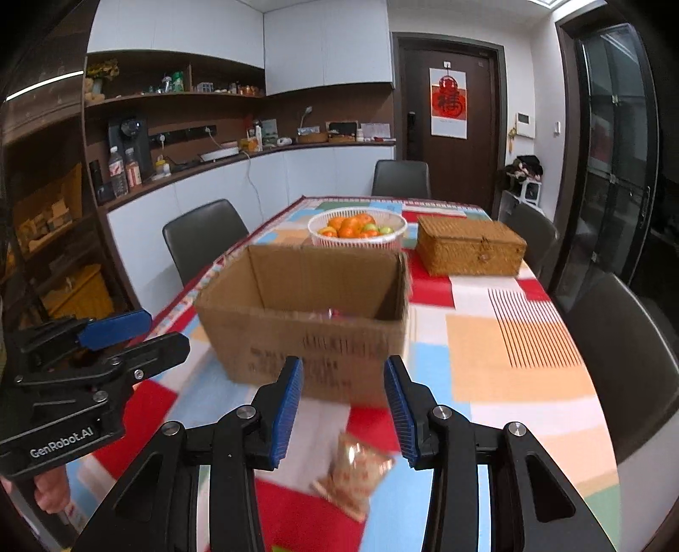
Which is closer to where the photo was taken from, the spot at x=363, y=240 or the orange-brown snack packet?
Should be the orange-brown snack packet.

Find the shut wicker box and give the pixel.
x=469, y=251

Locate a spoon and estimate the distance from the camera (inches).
This image doesn't seem to have a spoon in it.

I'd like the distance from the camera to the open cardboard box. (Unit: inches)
I'd say 9.7 in.

